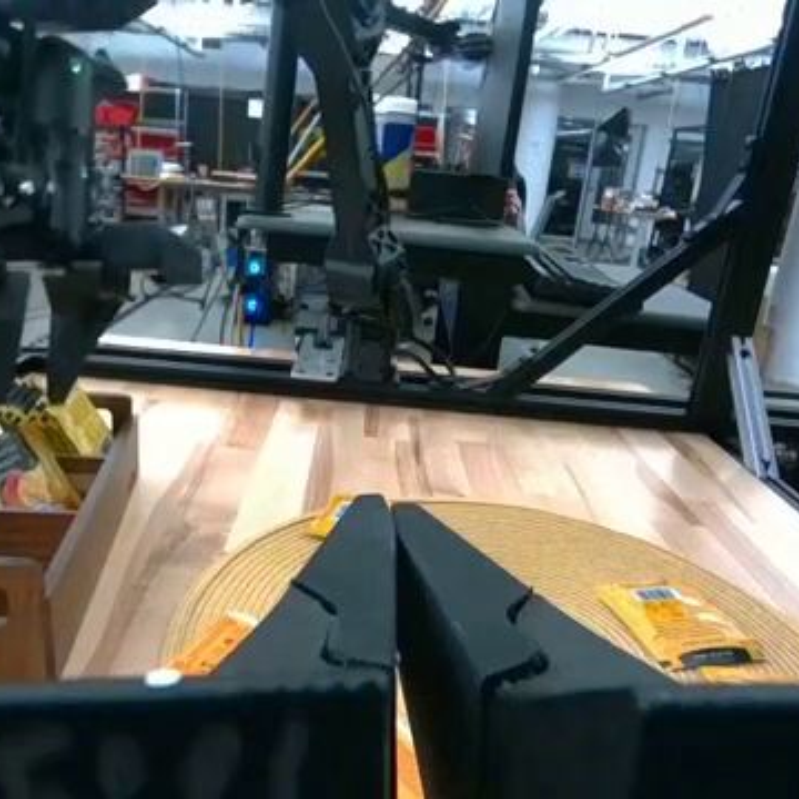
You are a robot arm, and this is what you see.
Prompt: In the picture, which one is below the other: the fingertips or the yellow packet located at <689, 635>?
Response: the yellow packet located at <689, 635>

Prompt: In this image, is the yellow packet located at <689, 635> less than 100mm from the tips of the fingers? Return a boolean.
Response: false

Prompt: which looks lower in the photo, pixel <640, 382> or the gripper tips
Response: the gripper tips

